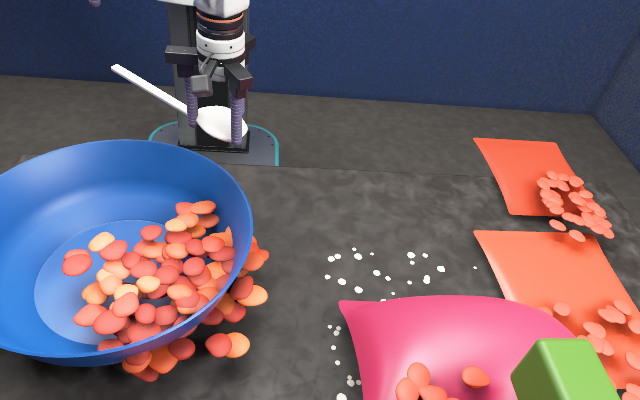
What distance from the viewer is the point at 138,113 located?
7.891 ft

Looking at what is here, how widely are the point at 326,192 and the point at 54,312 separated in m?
0.55

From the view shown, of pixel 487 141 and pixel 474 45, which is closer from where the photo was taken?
pixel 487 141

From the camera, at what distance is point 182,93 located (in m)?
1.68

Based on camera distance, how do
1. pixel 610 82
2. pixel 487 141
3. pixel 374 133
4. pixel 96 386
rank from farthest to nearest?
1. pixel 610 82
2. pixel 374 133
3. pixel 487 141
4. pixel 96 386

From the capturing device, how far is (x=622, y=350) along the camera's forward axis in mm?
818

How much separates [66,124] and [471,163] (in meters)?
1.95

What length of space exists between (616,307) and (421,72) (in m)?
2.00

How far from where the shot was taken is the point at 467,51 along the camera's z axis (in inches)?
101.89

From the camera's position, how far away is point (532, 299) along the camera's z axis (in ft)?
2.87

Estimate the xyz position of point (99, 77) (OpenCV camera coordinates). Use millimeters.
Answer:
(-1153, -640, 2555)

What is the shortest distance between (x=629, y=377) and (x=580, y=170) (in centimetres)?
193.7

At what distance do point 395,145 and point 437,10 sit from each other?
0.70m

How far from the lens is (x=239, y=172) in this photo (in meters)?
1.07

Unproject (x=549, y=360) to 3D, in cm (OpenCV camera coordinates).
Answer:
(22.0, 15.4, 46.8)

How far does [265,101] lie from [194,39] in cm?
107.9

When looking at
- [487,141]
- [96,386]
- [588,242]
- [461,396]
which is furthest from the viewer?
[487,141]

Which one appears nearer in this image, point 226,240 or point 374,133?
point 226,240

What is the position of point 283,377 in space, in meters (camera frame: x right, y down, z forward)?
(-0.055, 0.268, 0.739)

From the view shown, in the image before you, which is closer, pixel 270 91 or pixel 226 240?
pixel 226 240

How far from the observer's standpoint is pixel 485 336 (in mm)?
626

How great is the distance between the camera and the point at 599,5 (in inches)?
96.89

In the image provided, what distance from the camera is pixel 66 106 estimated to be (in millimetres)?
2378
